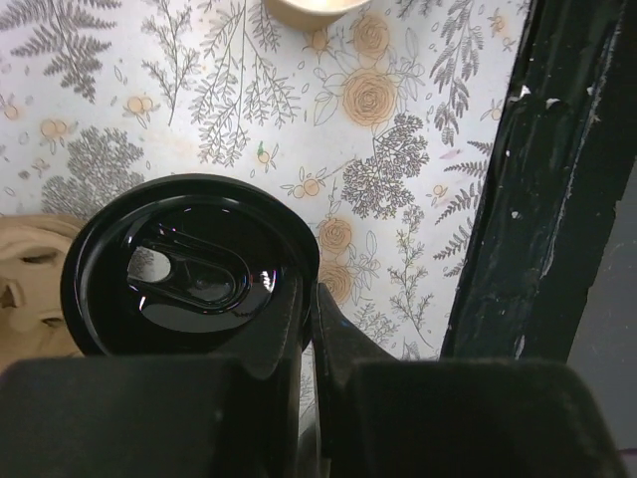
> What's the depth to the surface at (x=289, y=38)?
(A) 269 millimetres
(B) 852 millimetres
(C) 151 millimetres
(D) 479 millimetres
A
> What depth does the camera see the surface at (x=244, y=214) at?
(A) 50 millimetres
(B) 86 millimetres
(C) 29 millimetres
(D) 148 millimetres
D
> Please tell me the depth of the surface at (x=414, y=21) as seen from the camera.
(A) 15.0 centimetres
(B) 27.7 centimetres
B
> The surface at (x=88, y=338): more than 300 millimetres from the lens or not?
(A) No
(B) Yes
A
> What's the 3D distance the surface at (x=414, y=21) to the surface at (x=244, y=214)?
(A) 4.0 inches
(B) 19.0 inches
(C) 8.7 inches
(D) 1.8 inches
C
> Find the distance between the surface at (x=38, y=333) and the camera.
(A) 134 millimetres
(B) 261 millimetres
B
